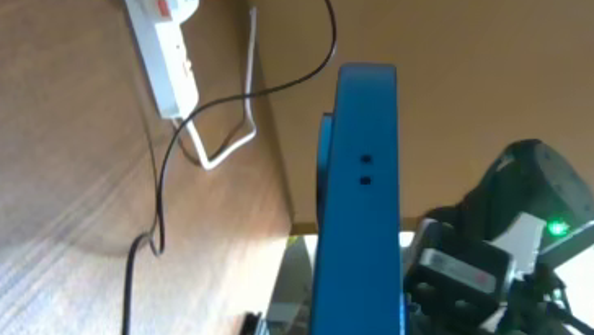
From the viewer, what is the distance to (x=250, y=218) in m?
0.85

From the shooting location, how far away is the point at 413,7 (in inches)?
33.66

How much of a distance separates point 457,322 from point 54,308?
0.974ft

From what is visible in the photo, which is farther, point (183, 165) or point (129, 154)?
point (183, 165)

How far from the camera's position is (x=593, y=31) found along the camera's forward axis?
0.79 metres

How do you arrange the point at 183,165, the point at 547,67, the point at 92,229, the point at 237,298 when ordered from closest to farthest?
the point at 92,229
the point at 183,165
the point at 237,298
the point at 547,67

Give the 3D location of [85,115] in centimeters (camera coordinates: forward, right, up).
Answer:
(46.5, -17.4, 4.4)

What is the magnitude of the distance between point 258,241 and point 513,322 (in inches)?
22.71

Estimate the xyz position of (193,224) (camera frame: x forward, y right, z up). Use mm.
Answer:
(649, -120, -67)

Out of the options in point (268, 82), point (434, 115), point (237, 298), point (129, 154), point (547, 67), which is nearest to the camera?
point (129, 154)

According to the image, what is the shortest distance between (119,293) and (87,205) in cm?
8.8

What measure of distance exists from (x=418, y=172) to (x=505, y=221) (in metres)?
0.71

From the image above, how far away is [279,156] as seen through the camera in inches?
41.46

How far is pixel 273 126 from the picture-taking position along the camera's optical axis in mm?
1020

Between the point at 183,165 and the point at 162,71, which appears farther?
the point at 183,165

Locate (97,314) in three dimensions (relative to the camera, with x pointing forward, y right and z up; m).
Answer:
(0.459, -0.160, -0.119)

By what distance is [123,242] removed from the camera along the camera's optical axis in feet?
1.65

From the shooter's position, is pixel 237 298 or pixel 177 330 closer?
pixel 177 330

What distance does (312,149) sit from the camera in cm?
105.0

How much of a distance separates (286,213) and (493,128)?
42.7cm

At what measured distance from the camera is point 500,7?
815 mm

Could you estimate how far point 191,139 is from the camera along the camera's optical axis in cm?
66.4

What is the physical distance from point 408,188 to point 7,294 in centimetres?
76.2
